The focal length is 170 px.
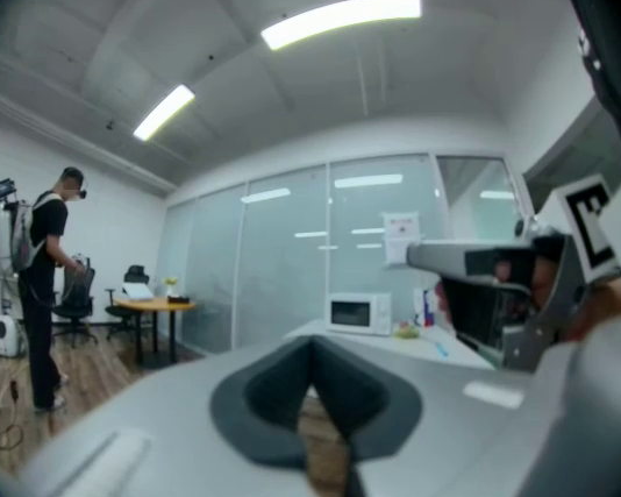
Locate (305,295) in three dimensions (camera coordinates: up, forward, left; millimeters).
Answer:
(-428, 1574, 48)

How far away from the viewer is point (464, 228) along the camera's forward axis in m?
1.277

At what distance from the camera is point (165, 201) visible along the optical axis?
2.793 metres

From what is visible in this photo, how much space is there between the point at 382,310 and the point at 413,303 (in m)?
0.521

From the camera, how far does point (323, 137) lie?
1.874m

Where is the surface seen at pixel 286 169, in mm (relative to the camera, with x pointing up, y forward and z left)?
(910, 1902, 272)

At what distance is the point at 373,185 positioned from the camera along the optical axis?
1567 mm

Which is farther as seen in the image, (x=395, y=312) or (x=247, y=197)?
(x=247, y=197)

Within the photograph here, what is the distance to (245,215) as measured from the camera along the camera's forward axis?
6.543 feet

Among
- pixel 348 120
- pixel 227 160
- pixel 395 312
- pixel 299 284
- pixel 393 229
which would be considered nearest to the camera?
pixel 395 312

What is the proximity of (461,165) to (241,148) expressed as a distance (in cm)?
280.7

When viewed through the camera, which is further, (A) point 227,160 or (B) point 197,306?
(A) point 227,160

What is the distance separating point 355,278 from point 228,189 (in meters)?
1.997

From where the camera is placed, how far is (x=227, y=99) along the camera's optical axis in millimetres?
1908

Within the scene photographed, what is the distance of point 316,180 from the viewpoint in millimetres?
1775

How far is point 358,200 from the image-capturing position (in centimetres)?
158.7

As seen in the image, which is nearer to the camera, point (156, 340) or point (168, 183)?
point (156, 340)

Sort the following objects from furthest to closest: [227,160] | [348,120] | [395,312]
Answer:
[227,160] → [348,120] → [395,312]

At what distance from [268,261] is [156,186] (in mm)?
2951

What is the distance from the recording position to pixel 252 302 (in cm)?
174.0

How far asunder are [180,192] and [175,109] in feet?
5.587

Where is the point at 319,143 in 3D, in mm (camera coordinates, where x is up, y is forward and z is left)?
(1227, 1875, -104)

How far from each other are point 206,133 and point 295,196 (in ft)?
7.433
